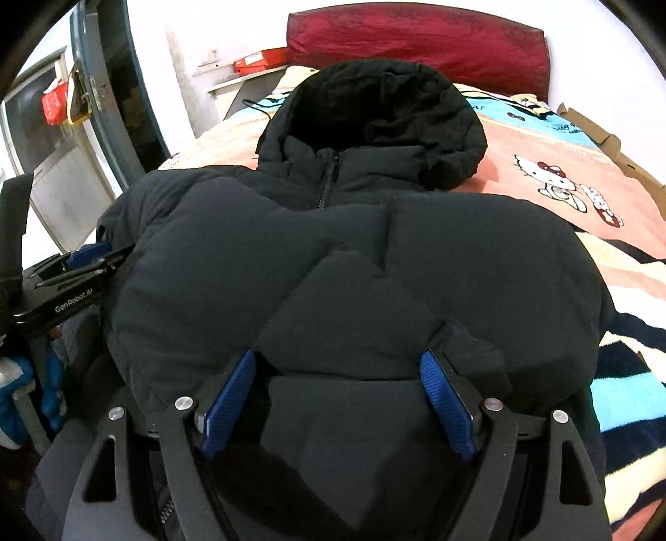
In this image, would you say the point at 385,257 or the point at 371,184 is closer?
the point at 385,257

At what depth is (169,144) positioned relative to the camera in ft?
3.48

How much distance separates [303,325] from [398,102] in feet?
1.16

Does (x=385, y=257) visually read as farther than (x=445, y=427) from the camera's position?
Yes

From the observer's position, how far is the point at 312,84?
281mm

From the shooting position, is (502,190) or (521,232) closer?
(521,232)

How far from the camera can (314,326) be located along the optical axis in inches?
4.59

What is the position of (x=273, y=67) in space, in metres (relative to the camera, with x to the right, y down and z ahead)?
(-0.331, -1.129, 1.065)

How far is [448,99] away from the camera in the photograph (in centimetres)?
28.9

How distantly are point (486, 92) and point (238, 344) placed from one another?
1.27 metres

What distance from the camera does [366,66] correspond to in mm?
279

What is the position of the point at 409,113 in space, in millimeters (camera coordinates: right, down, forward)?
(113, -239, 323)

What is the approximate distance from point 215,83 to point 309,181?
1305 mm

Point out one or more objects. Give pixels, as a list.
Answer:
- black hooded puffer jacket [333, 258]

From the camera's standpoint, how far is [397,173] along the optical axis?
25.9 cm

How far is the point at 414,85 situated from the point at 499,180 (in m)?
0.20

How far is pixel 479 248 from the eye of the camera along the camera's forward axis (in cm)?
12.7

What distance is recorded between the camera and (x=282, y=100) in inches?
37.04
